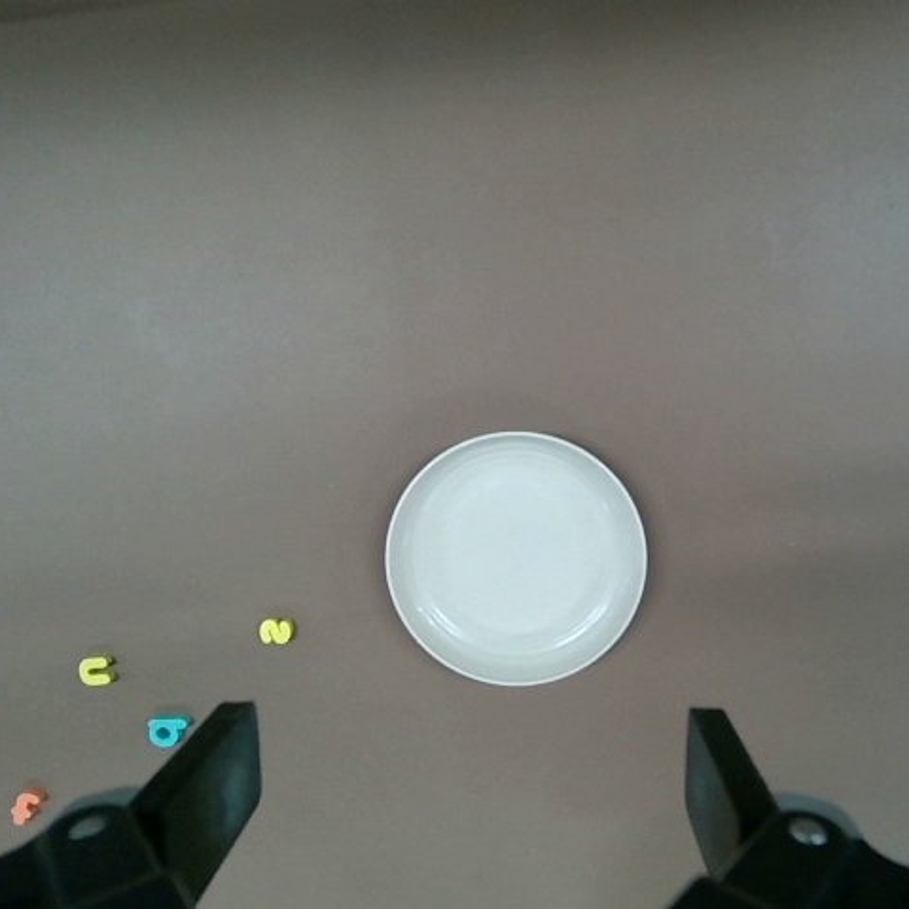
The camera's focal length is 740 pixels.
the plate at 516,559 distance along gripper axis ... 40.7 centimetres.
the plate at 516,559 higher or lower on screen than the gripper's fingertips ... Higher.
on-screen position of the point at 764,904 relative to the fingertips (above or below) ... Below.
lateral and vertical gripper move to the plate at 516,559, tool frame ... Right by 0.6 centimetres and down by 6.8 centimetres.
